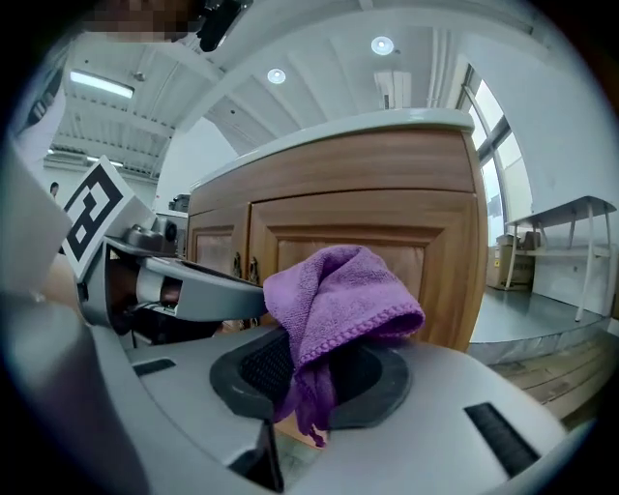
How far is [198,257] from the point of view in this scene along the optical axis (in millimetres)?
311

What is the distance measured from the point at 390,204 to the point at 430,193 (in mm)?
41

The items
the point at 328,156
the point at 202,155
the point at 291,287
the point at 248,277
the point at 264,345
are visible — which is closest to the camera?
the point at 264,345

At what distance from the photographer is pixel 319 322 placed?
0.077m

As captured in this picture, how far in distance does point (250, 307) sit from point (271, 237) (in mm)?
103

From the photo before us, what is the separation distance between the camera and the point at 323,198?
0.514 ft

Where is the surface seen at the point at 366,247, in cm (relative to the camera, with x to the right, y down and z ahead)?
(5.5, -0.3, 14.2)

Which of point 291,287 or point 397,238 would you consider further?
point 397,238

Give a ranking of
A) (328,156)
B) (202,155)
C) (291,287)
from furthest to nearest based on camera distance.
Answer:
(202,155)
(328,156)
(291,287)

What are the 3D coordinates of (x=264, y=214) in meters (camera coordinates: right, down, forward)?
(-0.066, -0.051, 0.196)

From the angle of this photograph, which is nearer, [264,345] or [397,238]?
[264,345]

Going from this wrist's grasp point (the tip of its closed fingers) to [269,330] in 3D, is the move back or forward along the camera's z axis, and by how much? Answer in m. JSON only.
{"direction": "back", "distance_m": 0.022}

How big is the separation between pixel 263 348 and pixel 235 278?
0.085 m

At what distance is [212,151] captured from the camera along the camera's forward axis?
2.897 m

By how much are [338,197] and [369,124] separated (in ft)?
0.314

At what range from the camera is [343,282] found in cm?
9.8

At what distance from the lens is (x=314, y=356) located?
0.064m

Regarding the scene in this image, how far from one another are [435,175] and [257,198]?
0.727 feet

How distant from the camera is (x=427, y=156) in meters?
0.108

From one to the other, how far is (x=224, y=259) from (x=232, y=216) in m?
0.083

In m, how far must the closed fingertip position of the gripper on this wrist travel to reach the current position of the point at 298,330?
0.026

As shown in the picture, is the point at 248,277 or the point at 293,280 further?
the point at 248,277

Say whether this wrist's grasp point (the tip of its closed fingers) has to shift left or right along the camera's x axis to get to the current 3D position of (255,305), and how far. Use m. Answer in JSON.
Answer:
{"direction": "left", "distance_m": 0.041}

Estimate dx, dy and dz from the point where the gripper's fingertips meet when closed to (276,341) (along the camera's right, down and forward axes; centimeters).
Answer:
(-1.3, -0.1, -3.3)

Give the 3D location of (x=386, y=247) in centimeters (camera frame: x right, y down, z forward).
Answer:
(7.2, -0.3, 13.3)

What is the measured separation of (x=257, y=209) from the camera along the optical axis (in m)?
0.203

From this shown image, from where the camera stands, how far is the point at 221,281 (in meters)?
0.095
